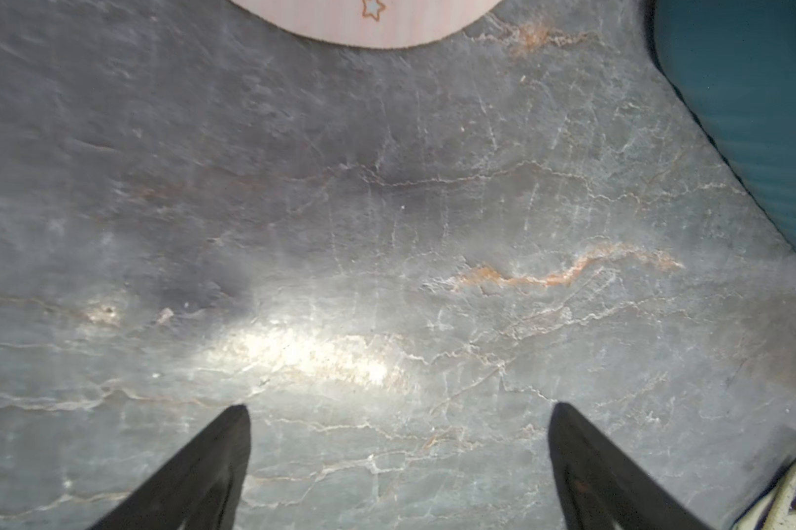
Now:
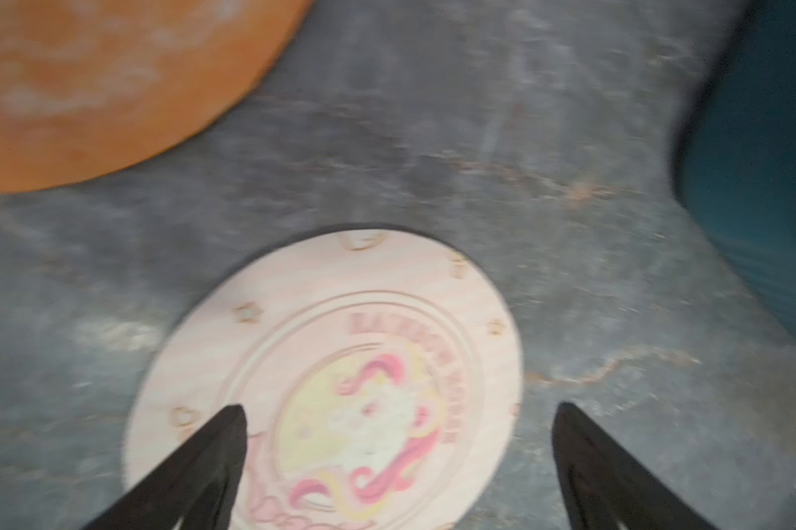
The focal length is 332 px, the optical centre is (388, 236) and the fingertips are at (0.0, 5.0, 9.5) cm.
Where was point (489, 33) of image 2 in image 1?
out of view
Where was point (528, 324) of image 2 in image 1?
[477, 207]
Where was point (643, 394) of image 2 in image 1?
[620, 301]
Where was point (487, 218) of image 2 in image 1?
[412, 58]
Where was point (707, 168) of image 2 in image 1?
[686, 3]
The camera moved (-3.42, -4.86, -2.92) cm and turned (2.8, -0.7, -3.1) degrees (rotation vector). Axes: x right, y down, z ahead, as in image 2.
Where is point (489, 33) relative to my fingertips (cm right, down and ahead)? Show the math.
Match in image 1: out of view, so can't triangulate
Depth ≈ 14.0 cm
Right of the camera ≈ 4.2 cm
Down from the camera ≈ -8.0 cm
Offset = (right, down, depth) - fingertips = (4.2, -8.0, 14.0) - (0.0, 5.0, 9.5) = (4.2, -13.0, 4.5) cm
Is that point where the fingertips would close? no
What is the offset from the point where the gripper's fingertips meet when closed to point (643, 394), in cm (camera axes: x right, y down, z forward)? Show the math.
Match in image 1: (620, 301)
Lens distortion: small, but non-square pixels can throw off triangulation
Depth ≈ 23.6 cm
Right of the camera ≈ 18.2 cm
Down from the camera ≈ 10.6 cm
Offset = (right, down, depth) - fingertips = (18.2, 10.6, 23.6) - (0.0, 5.0, 9.5) = (18.2, 5.6, 14.1) cm
Is that point where the fingertips would close? no
